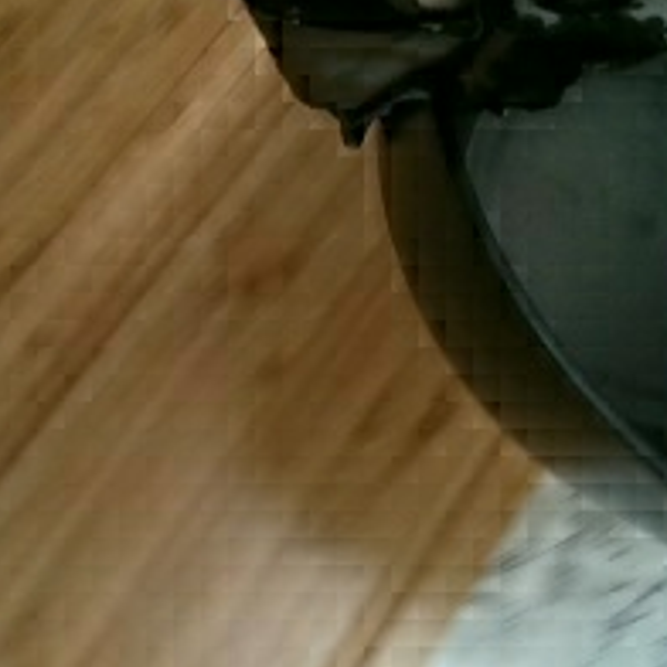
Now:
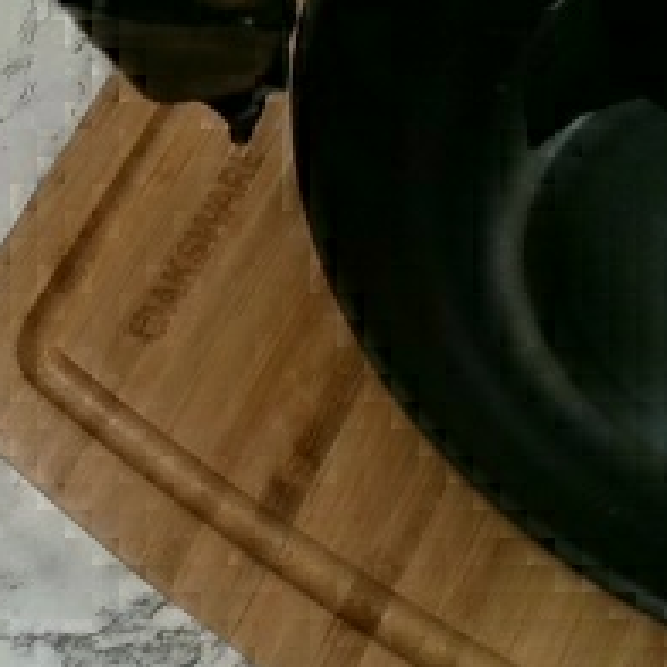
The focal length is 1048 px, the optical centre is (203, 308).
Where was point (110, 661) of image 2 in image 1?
out of view
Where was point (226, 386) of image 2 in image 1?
out of view
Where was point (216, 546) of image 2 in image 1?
out of view
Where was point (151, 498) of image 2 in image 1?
out of view
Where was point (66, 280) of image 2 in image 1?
out of view
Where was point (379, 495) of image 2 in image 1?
out of view
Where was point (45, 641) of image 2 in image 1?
out of view
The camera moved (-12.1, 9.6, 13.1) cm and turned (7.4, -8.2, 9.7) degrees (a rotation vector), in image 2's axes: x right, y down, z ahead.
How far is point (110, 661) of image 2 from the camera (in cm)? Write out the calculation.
In image 1: out of view, so can't triangulate
Depth by eye ~ 21.4 cm
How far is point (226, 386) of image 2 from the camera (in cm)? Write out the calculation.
In image 1: out of view, so can't triangulate
Depth by eye ~ 21.1 cm
